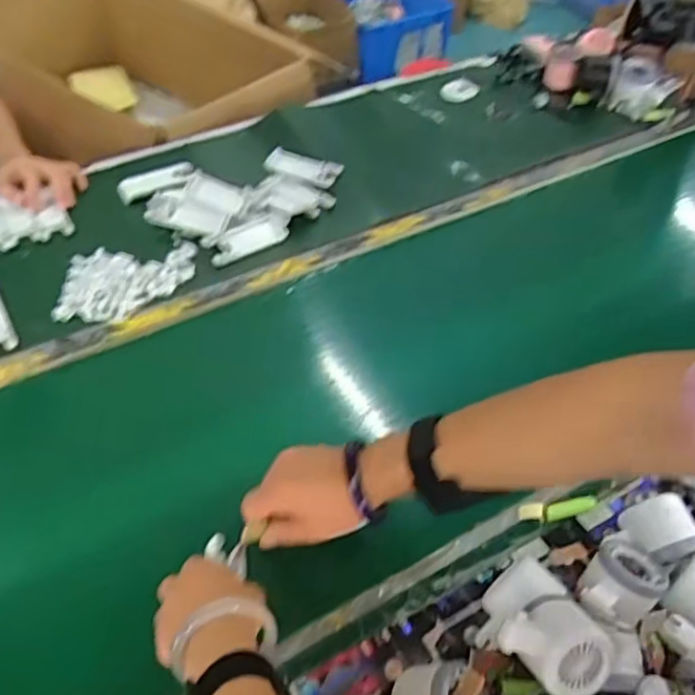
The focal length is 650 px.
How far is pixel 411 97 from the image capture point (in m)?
1.17

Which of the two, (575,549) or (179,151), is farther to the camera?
(179,151)

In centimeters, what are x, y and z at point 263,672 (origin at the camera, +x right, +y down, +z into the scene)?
(-5.0, 19.7, 38.0)

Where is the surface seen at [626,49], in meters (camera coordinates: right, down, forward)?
(0.460, -0.485, 1.112)

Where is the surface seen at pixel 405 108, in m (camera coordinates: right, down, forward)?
(0.099, -0.397, 1.139)

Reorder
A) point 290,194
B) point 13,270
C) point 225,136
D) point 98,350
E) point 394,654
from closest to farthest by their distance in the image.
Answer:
point 394,654 → point 98,350 → point 13,270 → point 290,194 → point 225,136

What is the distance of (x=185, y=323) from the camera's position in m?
0.81

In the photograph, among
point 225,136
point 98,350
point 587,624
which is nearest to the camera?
point 587,624

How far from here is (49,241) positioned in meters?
0.90

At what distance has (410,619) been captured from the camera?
1.769 feet

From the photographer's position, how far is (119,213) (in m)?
0.95

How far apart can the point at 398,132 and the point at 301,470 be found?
2.519 feet

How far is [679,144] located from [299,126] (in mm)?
639

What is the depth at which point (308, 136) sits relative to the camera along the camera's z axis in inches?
43.85

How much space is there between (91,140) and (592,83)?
2.911ft

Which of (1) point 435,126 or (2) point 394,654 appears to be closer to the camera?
(2) point 394,654

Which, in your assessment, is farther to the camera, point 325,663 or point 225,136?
point 225,136

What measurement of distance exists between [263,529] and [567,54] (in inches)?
41.60

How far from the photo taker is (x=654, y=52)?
42.63 inches

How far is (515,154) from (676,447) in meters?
0.92

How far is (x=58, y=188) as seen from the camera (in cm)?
96.4

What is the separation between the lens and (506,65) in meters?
1.25

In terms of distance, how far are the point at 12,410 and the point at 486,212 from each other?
0.68 meters
